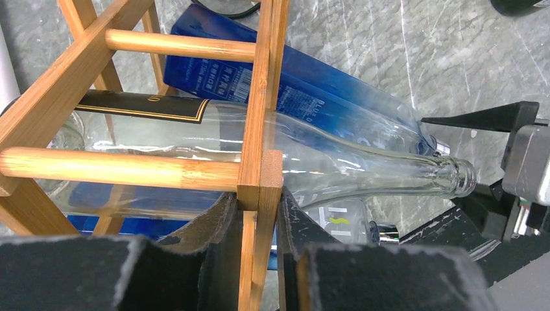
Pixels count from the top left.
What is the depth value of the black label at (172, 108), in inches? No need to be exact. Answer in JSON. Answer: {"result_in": 7}
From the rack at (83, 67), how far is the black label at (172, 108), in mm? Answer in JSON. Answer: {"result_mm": 55}
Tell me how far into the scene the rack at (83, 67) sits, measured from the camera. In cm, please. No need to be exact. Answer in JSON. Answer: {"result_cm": 16}
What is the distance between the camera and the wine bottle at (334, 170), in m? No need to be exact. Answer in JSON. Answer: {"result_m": 0.19}
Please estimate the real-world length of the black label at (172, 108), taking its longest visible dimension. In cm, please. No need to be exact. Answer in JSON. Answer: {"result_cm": 7}
